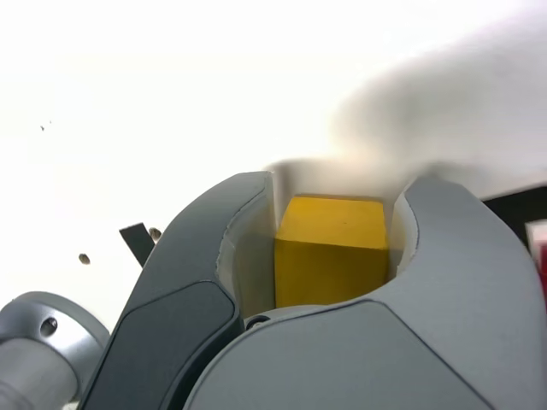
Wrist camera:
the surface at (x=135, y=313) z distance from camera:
70mm
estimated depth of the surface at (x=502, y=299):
60mm
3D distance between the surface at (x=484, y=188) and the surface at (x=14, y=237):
290mm
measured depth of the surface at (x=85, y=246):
220mm
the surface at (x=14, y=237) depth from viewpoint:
233mm
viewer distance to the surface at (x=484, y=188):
147mm
